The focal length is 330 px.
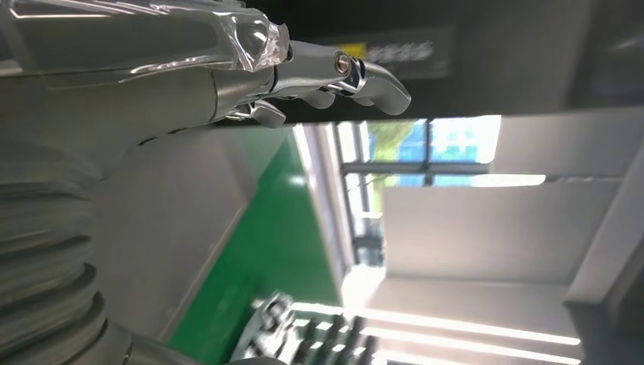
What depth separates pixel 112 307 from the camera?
31.9 cm
